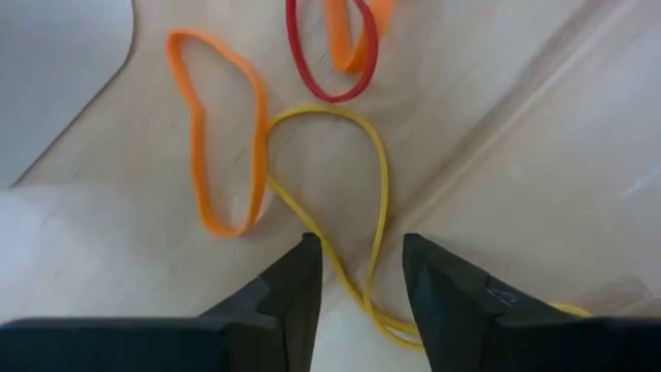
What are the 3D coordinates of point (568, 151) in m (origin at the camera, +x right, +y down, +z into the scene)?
(0.066, -0.011, 0.094)

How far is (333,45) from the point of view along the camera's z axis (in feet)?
0.334

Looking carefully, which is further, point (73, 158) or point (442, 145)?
point (73, 158)

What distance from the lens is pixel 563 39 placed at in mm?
89

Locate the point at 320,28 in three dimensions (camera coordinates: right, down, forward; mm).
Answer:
(-4, -50, 103)

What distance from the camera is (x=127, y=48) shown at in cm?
12.0

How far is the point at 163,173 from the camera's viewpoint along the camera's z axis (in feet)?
0.425

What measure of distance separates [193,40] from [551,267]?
0.138m

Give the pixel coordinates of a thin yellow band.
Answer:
(364, 177)

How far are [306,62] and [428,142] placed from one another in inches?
1.81

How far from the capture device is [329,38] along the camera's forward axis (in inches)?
4.02

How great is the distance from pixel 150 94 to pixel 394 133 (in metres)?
0.091

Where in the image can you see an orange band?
(223, 145)

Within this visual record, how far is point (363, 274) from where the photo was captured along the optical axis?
0.116 metres

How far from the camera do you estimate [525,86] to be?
93 mm

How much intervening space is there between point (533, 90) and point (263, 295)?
89 mm

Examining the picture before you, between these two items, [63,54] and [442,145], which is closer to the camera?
[442,145]

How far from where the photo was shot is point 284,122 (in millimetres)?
113
